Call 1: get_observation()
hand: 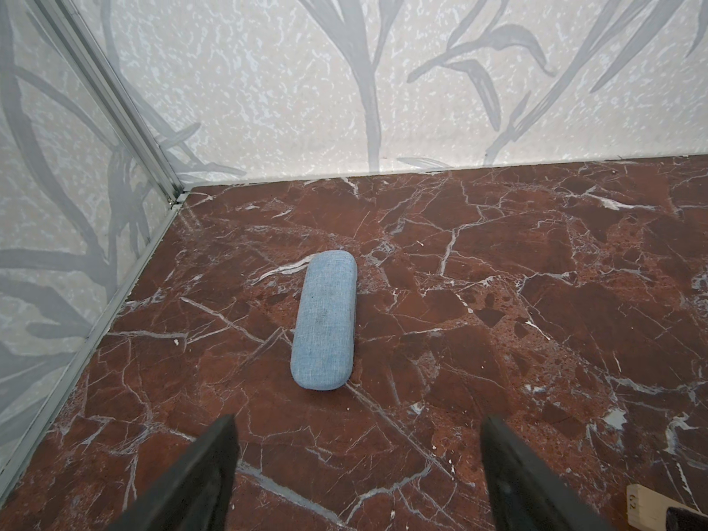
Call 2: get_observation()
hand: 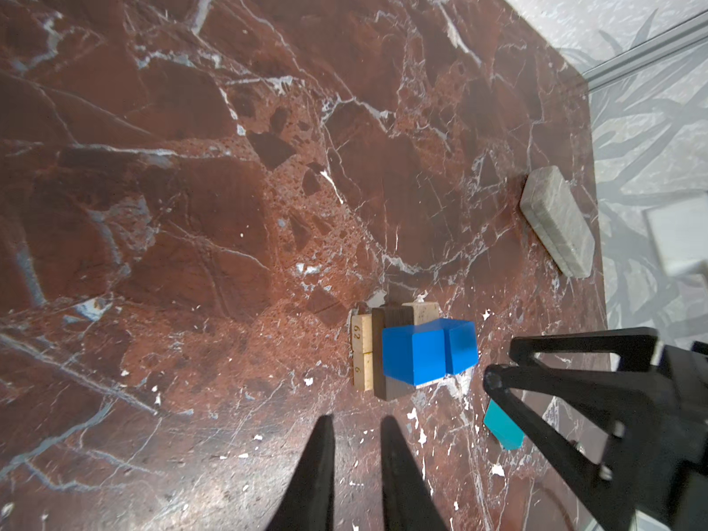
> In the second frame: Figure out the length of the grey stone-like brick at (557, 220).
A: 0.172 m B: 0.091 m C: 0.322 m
A: 0.172 m
